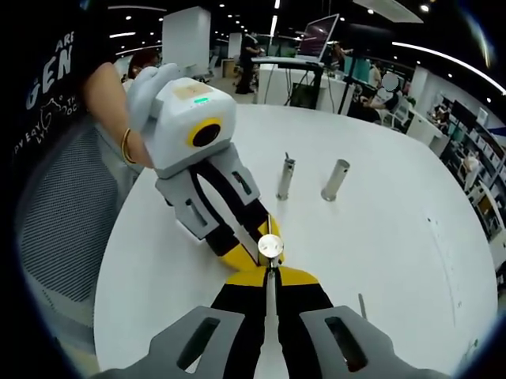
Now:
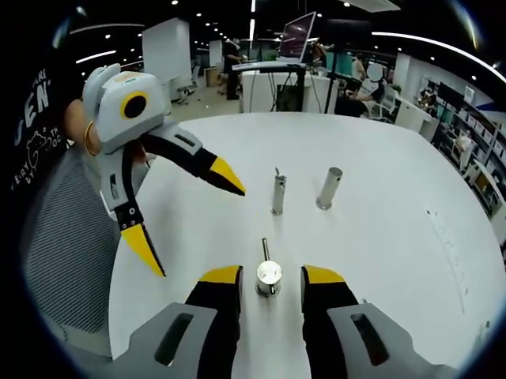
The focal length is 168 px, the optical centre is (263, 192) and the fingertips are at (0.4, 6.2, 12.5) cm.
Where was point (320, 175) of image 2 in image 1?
[327, 170]
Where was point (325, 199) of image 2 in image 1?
[330, 190]
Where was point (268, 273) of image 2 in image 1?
[269, 246]
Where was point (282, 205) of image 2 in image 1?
[288, 191]
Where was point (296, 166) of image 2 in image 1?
[305, 158]
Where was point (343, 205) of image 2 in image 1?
[347, 199]
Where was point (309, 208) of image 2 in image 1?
[314, 197]
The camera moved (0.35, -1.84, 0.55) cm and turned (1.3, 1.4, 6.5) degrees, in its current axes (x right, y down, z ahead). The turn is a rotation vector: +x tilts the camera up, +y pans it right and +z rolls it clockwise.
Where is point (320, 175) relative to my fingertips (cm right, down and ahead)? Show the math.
Match in image 1: (327, 170)
Lens distortion: small
With the camera's turn undone = (327, 170) rotated by (-1.3, -1.4, -6.5) degrees = (320, 167)
Parallax in y = 167 - 175 = -8 px, too small to triangulate
Depth by eye ≈ 29.2 cm
Right of the camera ≈ 10.4 cm
Down from the camera ≈ -3.2 cm
Offset = (right, down, depth) - fingertips = (10.4, -3.2, 29.2) - (0.4, 6.2, 12.5) = (10.0, -9.4, 16.7) cm
Would closing now pinch that exact spot? no
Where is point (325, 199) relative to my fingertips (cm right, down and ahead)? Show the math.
Match in image 1: (330, 190)
Lens distortion: too large to triangulate
Depth by eye ≈ 22.8 cm
Right of the camera ≈ 8.8 cm
Down from the camera ≈ 0.9 cm
Offset = (right, down, depth) - fingertips = (8.8, 0.9, 22.8) - (0.4, 6.2, 12.5) = (8.4, -5.3, 10.3) cm
Would closing now pinch that exact spot? no
